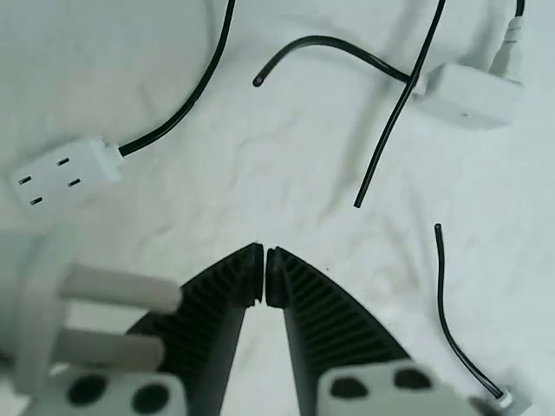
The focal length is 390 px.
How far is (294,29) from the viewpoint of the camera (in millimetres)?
229

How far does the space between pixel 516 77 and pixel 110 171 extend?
240 millimetres

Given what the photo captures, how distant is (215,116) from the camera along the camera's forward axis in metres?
0.229

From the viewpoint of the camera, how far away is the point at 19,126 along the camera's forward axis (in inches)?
8.80

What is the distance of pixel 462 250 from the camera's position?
247 millimetres

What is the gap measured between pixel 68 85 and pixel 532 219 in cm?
29.2

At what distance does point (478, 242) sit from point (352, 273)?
8.2cm

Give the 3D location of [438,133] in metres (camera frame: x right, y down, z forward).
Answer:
(0.093, -0.046, 0.240)

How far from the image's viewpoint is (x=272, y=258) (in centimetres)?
12.6

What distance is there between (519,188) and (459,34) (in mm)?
102

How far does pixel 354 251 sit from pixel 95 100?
17.5 centimetres

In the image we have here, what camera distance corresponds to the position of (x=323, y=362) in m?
0.087

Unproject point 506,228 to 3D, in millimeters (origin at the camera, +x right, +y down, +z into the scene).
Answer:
(140, 13, 248)

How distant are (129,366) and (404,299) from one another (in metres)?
0.199

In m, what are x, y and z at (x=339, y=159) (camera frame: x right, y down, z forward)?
(0.032, -0.030, 0.236)

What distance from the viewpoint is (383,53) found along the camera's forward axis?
9.20 inches

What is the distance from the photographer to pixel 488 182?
0.805 feet

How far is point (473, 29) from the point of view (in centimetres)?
23.8
